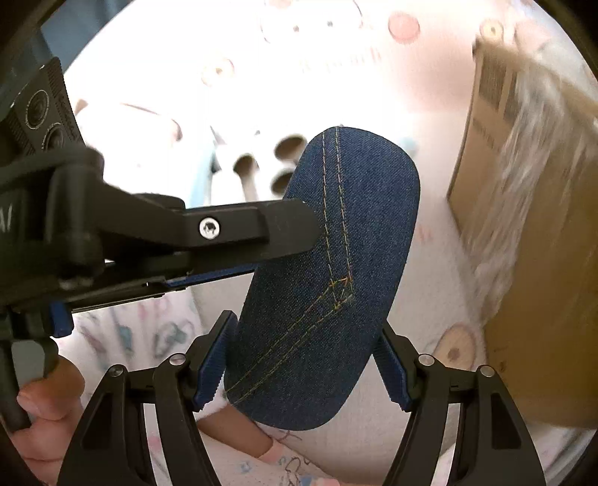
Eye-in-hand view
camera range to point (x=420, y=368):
6.7 cm.
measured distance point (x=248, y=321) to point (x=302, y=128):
28.0 cm.
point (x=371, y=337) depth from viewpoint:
9.2 cm.
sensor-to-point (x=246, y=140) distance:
29.4 cm.
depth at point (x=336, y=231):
8.7 cm.
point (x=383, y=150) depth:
8.7 cm.
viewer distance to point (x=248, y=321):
9.6 cm.
